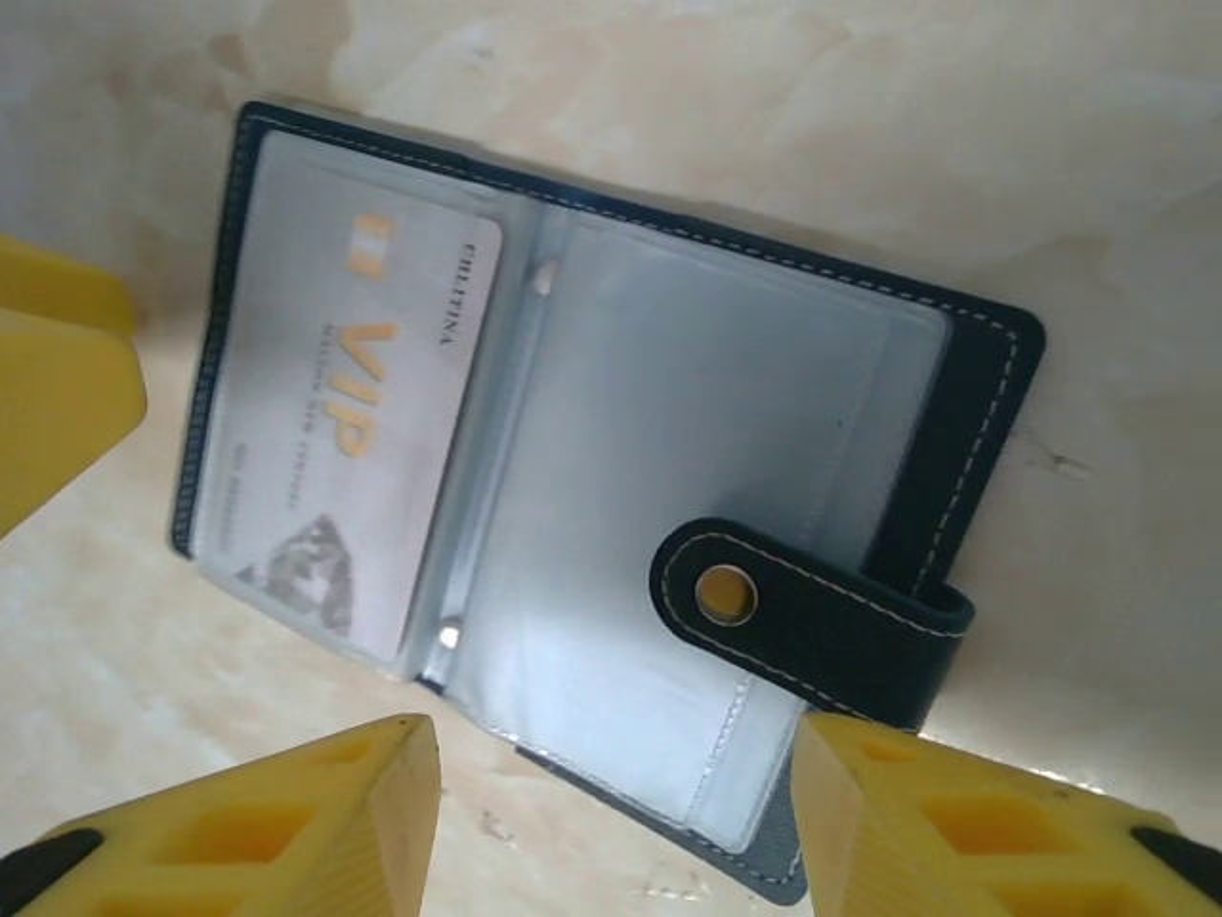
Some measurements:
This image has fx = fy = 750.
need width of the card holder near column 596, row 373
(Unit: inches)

Approximately 4.2 in.

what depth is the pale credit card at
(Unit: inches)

About 5.5 in.

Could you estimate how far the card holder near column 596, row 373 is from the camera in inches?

Estimated at 5.3 in.

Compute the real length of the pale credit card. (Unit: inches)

3.5 in, roughly.

